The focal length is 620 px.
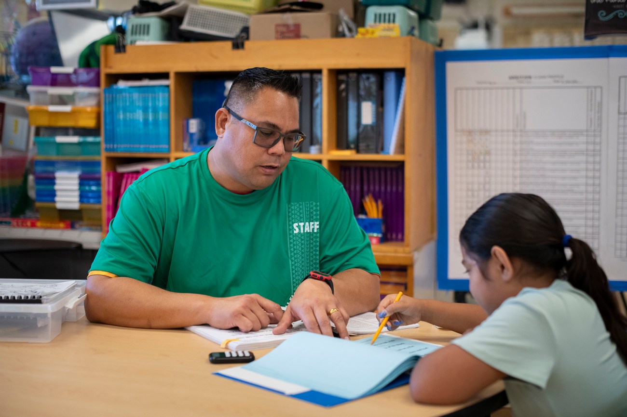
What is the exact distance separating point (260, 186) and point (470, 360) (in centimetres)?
89

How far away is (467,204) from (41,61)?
2.57 m

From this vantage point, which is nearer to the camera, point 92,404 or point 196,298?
point 92,404

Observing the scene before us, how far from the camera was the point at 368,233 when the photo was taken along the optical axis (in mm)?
3006

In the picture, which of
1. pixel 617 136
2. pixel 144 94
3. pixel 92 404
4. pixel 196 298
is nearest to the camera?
pixel 92 404

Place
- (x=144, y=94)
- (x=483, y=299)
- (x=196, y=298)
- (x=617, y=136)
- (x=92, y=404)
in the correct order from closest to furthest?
(x=92, y=404) < (x=483, y=299) < (x=196, y=298) < (x=617, y=136) < (x=144, y=94)

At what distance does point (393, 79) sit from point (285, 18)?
0.61 m

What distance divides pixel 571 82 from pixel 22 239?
254cm

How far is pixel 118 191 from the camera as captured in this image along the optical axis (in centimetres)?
333

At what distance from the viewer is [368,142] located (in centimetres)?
303

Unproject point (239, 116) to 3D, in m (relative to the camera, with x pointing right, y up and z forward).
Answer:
(-0.21, 0.26, 1.75)

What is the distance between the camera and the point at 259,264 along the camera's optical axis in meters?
1.78

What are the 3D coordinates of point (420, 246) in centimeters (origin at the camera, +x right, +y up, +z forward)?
(52, -19, 304)

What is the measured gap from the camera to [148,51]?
3188 mm

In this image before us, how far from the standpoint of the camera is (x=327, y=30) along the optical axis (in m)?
2.97

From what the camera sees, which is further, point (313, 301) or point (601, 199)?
point (601, 199)

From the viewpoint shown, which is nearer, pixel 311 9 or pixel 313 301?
pixel 313 301

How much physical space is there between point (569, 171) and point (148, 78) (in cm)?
223

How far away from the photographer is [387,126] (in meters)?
2.99

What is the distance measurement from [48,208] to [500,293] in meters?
2.96

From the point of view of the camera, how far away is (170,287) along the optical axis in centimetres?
176

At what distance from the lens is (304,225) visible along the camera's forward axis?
184 cm

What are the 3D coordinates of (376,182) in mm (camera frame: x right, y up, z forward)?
(314, 131, 3096)
